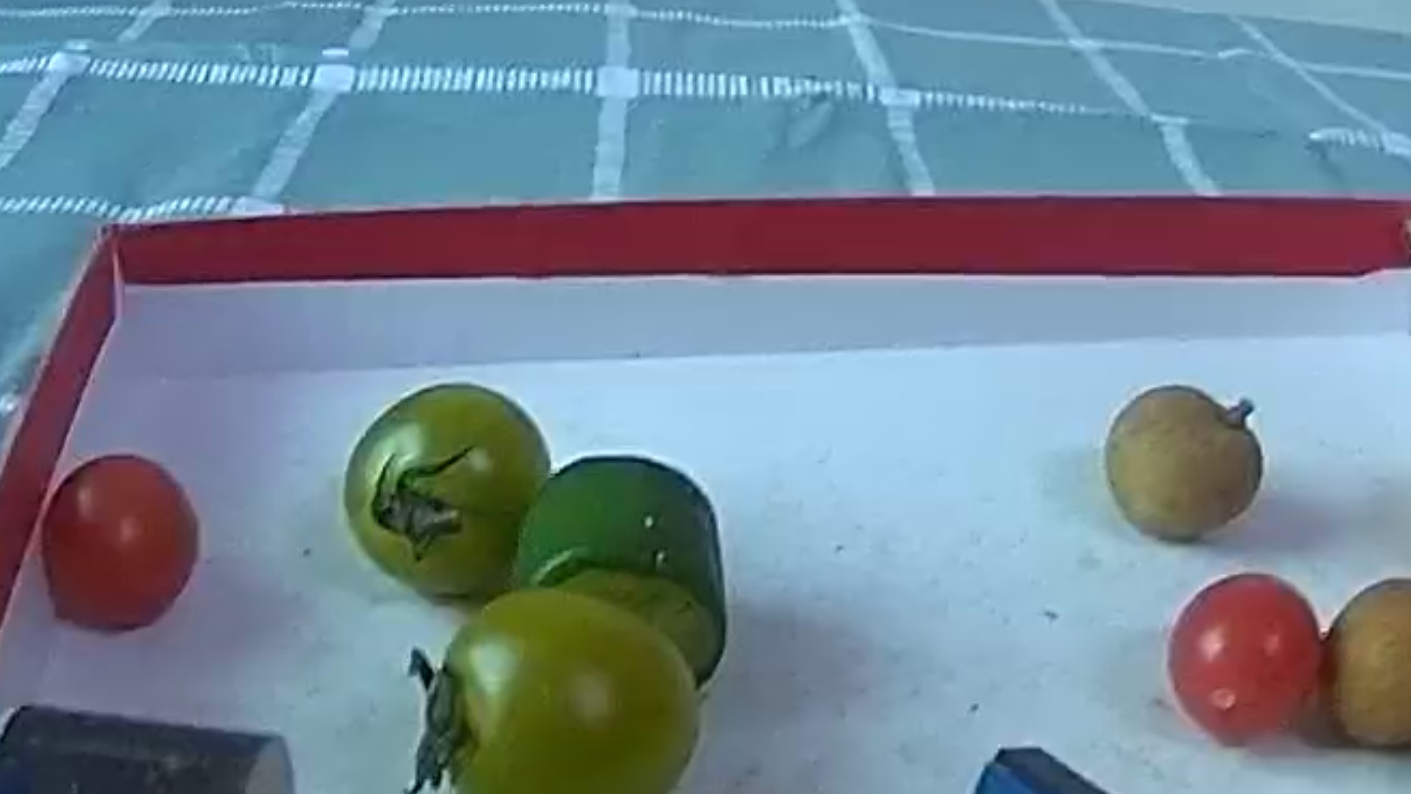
Question: What's the actual width across the red cherry tomato at (115, 543)?
A: 44 millimeters
B: 26 millimeters
Answer: B

Question: Is the red-walled tray or is the red cherry tomato at (115, 543) the farther one from the camera?
A: the red cherry tomato
B: the red-walled tray
Answer: B

Question: Could you estimate how far the green tomato at (556, 709) is from the camera?
A: 208 millimeters
B: 367 millimeters
Answer: A

